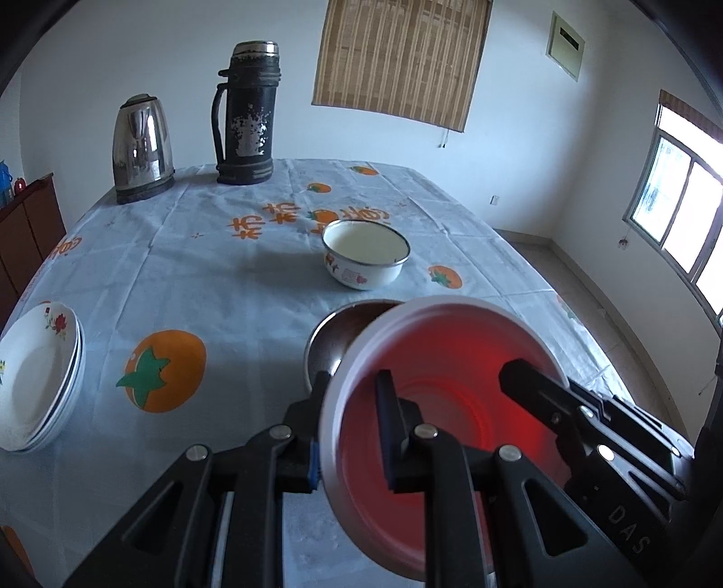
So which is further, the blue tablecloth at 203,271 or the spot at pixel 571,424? The blue tablecloth at 203,271.
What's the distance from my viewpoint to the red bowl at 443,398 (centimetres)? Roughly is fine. 15 centimetres.
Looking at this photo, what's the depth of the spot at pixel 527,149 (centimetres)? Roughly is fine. 191 centimetres.
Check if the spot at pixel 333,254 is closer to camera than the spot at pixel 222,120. Yes.
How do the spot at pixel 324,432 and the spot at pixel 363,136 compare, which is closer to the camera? The spot at pixel 324,432.
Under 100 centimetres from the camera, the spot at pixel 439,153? No.
